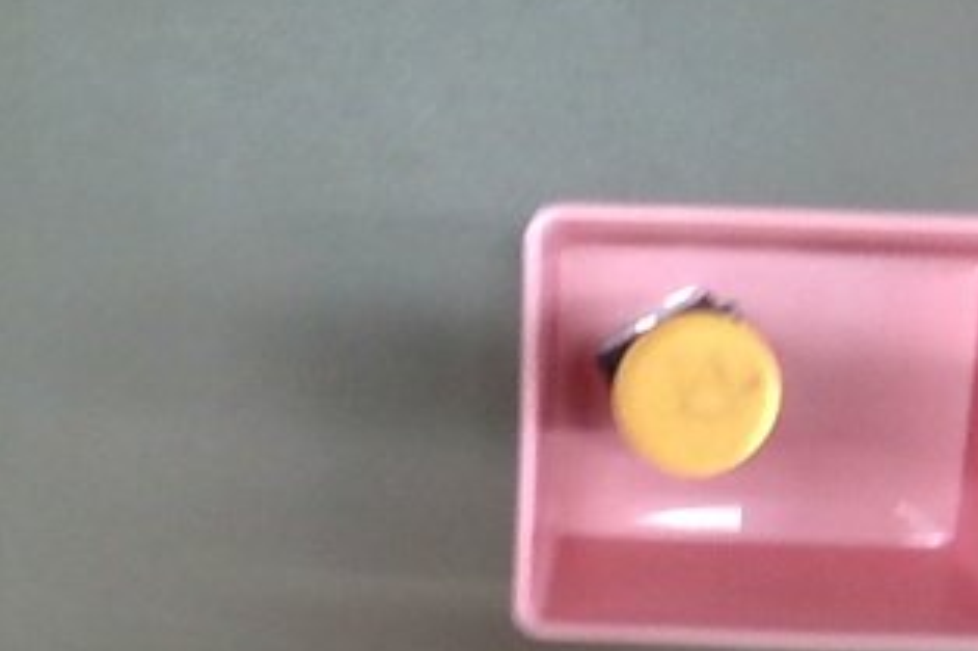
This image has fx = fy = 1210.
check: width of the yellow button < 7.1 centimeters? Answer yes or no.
yes
